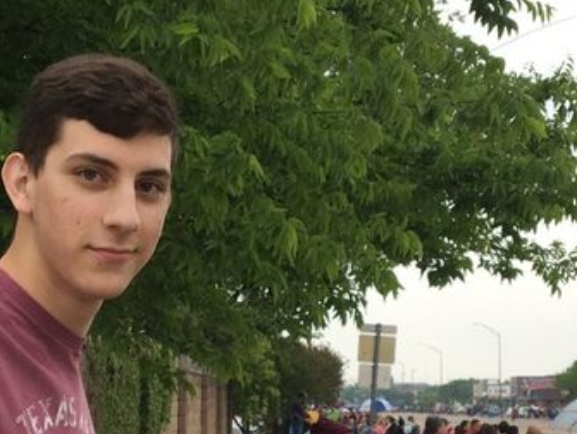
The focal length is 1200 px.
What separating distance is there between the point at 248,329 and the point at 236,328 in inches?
3.7

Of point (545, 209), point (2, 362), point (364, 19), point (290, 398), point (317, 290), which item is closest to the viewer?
point (2, 362)

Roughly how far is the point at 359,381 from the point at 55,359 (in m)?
19.8

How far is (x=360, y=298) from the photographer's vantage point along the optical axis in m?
8.97

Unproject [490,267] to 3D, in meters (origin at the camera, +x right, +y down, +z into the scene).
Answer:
(2.09, 0.53, 12.53)

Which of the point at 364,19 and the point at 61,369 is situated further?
the point at 364,19

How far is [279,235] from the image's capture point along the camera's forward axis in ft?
15.4

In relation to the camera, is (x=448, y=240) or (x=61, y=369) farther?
(x=448, y=240)

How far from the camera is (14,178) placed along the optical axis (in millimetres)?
2333

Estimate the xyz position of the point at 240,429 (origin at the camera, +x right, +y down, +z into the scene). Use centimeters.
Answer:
(-151, 668, 3724)

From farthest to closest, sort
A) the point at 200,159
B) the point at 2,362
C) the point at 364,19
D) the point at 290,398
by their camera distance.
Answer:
1. the point at 290,398
2. the point at 364,19
3. the point at 200,159
4. the point at 2,362

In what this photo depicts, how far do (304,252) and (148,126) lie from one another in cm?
287

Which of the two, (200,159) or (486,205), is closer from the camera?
(200,159)

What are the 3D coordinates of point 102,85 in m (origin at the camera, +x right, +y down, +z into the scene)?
(-0.35, -0.24, 2.26)

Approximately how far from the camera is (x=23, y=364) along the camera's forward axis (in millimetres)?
2011

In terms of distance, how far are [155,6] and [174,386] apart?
2.71 m

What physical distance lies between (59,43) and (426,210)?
5.83 meters

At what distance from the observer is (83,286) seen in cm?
213

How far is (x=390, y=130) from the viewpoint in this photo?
7.66 meters

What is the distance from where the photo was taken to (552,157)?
10140 mm

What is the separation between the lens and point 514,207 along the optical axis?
10221 millimetres

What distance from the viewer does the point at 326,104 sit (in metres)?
5.20

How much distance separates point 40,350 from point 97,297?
16 cm
